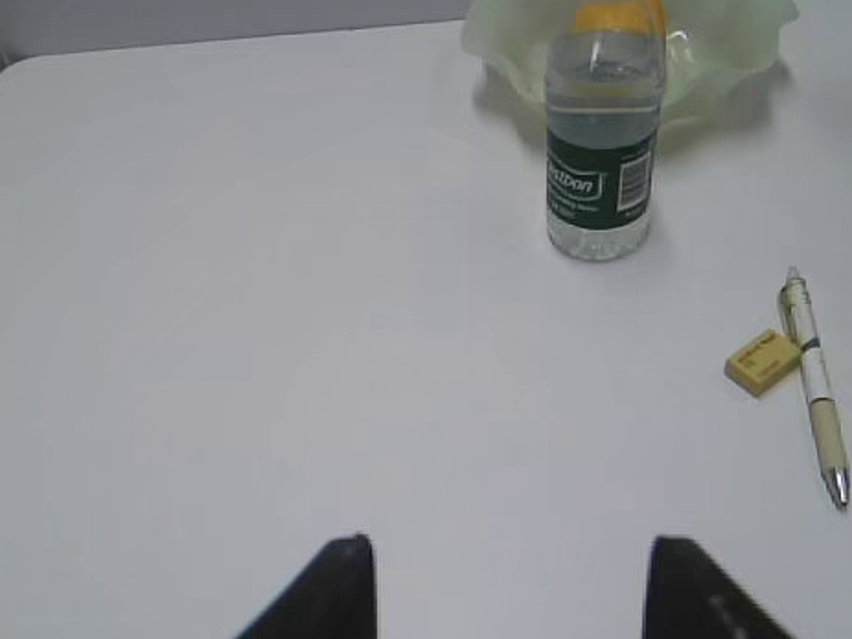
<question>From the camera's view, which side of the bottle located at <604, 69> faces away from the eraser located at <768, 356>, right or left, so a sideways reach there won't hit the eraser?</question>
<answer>left</answer>
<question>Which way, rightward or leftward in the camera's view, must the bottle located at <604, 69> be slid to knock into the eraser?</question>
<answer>rightward</answer>
